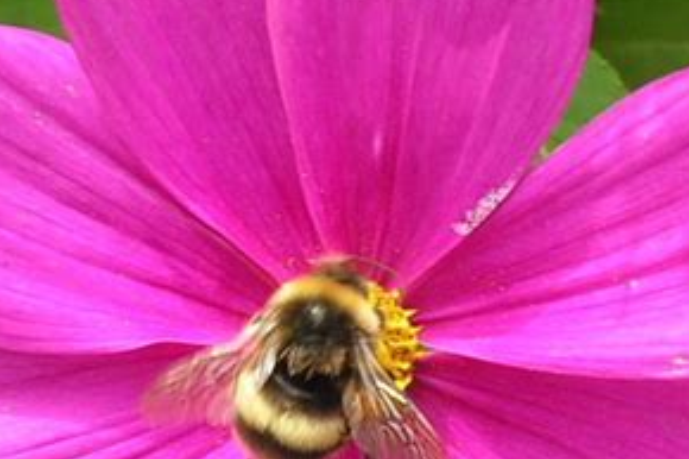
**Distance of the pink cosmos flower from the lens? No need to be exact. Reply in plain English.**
About 237 millimetres from the camera.

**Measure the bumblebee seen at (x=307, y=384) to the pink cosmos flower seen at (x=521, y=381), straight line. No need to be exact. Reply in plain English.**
I'd say 19 millimetres.

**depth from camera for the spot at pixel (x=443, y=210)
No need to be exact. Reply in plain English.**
About 234 millimetres.

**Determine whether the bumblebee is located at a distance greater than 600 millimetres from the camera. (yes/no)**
no

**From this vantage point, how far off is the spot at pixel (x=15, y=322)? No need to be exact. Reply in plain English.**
The spot at pixel (x=15, y=322) sits about 226 millimetres away.

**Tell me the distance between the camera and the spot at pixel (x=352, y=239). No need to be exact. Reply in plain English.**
Around 239 millimetres.

